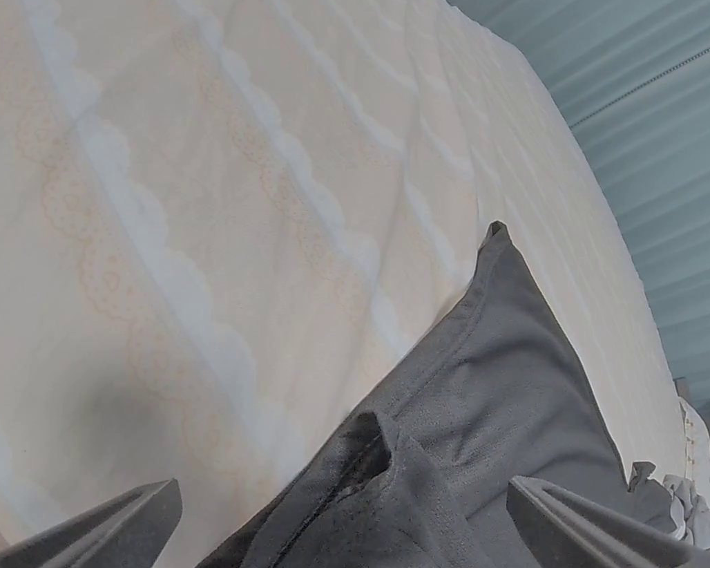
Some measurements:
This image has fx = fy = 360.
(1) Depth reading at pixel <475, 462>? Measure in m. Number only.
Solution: 0.161
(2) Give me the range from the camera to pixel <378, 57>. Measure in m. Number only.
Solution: 0.267
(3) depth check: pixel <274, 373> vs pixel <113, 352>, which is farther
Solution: pixel <274, 373>
